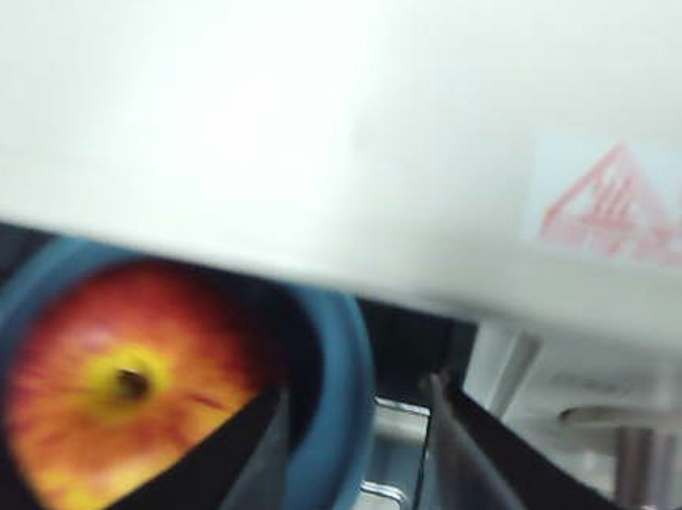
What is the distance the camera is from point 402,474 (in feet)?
0.89

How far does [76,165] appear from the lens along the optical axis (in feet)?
0.45

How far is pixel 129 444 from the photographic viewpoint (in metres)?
0.18

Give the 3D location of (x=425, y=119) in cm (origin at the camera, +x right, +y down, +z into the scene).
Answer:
(1.6, -2.6, 13.4)

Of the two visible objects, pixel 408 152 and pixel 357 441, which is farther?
pixel 357 441

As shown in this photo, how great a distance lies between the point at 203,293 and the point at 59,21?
0.238 feet

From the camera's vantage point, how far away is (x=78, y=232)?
13.5 cm

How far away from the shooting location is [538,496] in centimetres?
8.1

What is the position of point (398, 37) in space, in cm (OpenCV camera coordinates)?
(1.2, -4.3, 14.2)

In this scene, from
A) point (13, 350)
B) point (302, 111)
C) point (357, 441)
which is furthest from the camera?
point (13, 350)

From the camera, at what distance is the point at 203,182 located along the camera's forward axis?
0.13 m

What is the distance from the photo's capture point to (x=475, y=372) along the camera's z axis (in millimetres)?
165

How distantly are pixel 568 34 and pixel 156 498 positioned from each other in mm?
111

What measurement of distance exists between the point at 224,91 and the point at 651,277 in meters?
0.09

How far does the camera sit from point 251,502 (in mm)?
86

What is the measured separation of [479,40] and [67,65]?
0.272ft

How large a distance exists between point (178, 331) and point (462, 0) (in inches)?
4.08

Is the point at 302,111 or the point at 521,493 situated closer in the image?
the point at 521,493

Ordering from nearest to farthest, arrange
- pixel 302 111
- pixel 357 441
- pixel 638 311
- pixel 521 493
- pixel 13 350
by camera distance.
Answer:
pixel 521 493, pixel 638 311, pixel 302 111, pixel 357 441, pixel 13 350

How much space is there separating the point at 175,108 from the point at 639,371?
0.10m

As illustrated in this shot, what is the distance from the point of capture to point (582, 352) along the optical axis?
12.7cm

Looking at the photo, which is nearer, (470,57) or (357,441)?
(470,57)

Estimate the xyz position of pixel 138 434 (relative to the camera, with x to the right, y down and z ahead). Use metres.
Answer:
(-0.049, 0.044, 0.176)
